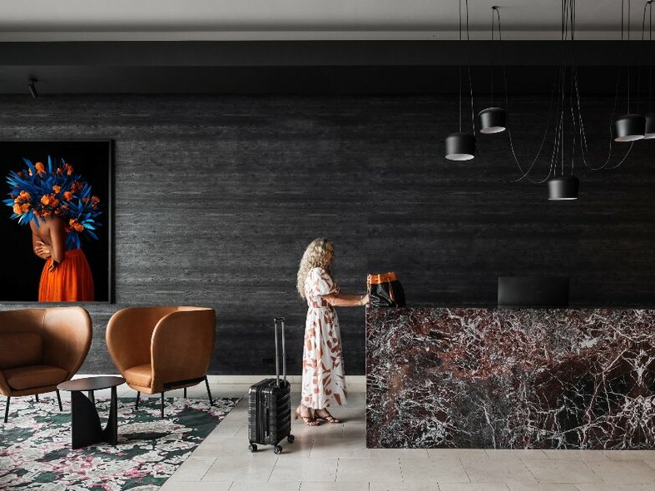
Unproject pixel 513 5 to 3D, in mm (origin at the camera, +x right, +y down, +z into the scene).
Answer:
(1697, -2186, 5397)

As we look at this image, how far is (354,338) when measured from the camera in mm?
6715

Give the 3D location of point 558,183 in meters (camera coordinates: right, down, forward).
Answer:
(1.93, -0.52, 4.95)

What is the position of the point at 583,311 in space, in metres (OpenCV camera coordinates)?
(1.94, 0.50, 4.49)

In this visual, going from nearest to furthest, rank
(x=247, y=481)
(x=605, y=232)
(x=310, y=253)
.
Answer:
(x=247, y=481)
(x=310, y=253)
(x=605, y=232)

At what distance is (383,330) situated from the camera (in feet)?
14.9

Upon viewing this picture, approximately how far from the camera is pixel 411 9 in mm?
5507

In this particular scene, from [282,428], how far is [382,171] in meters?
3.30

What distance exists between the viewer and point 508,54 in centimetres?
580

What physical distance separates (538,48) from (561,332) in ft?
9.50

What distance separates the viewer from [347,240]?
22.0 feet

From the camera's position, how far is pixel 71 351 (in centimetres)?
585

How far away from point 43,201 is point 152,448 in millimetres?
3580

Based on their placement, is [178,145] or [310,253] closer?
[310,253]

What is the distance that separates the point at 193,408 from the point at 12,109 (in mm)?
4063

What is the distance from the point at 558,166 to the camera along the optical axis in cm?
671

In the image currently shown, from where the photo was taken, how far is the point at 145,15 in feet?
18.5

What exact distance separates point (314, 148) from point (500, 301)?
2897 millimetres

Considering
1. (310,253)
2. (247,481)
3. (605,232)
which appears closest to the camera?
(247,481)

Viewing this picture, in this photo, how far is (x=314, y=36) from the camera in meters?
5.99

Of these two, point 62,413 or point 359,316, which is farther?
point 359,316

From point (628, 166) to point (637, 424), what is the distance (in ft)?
10.8

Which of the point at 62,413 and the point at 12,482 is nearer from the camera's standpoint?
the point at 12,482
